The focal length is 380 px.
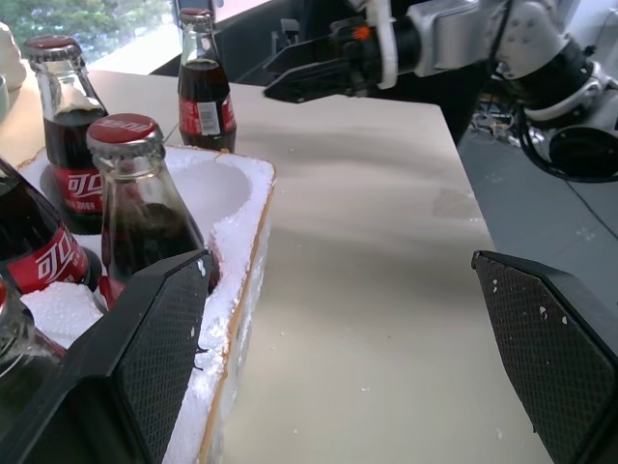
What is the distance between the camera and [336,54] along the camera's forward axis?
33.0cm

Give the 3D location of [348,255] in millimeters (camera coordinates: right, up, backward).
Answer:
(36, -21, -352)

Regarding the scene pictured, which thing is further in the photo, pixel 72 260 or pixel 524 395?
pixel 72 260

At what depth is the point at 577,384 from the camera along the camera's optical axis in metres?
0.063

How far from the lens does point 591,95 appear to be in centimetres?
33.1

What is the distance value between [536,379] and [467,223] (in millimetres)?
355

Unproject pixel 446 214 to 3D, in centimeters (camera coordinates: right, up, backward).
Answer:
(15.0, 2.1, -41.5)

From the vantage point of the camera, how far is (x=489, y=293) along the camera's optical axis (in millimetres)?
94

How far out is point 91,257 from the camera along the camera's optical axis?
0.766ft

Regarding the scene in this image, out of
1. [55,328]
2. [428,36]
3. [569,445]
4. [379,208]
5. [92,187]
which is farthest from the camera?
[379,208]

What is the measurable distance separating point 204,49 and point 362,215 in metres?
0.216

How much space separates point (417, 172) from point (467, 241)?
12.6cm

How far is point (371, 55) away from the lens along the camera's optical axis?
31.3 centimetres

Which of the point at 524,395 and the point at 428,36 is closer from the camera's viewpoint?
the point at 524,395

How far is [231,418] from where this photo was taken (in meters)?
0.238

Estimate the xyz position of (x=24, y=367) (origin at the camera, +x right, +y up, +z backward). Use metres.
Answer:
(-0.077, -0.036, -0.101)

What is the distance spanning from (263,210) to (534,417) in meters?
0.192

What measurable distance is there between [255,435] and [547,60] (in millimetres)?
375

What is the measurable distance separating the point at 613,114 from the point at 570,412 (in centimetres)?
36.8

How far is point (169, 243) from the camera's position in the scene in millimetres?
177

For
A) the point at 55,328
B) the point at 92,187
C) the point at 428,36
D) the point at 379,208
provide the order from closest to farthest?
the point at 55,328, the point at 92,187, the point at 428,36, the point at 379,208

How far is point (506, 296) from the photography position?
8.6 cm

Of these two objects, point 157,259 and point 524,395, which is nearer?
point 524,395
